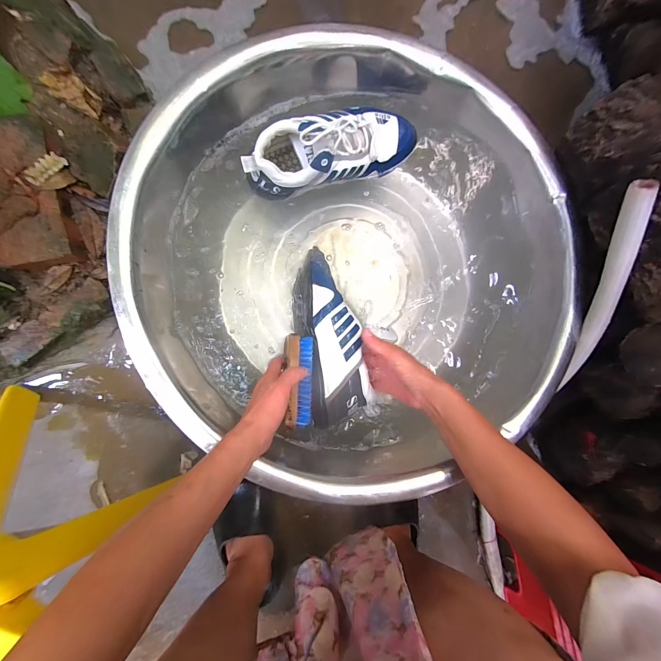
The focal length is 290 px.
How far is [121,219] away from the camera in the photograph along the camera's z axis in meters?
0.362

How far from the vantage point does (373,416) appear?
1.533 feet

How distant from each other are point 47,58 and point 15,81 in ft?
0.212

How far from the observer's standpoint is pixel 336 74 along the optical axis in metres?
0.488

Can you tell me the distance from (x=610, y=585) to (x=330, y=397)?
11.97 inches

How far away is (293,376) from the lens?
0.376 m

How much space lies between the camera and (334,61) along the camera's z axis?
0.478 metres

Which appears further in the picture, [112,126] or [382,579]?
[112,126]

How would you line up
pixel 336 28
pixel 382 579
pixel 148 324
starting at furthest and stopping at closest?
pixel 336 28, pixel 148 324, pixel 382 579

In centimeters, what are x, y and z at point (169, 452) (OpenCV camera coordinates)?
(-27.8, 21.1, 50.7)

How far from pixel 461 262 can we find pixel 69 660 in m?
0.627

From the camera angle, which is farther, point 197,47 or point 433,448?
point 197,47

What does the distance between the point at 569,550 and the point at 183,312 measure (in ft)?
1.706

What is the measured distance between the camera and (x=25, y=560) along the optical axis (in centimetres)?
26.9

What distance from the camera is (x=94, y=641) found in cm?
18.4

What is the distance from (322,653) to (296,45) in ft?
2.433

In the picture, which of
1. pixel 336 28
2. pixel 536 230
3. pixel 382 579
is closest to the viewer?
pixel 382 579

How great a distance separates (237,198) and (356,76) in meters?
0.287

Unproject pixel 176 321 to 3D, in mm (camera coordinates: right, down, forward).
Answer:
(-223, -12, 424)

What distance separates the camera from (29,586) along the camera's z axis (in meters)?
0.264

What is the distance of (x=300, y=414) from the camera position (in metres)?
0.398

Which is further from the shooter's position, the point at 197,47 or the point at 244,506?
the point at 197,47

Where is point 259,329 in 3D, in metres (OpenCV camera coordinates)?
(-0.117, -0.002, 0.482)
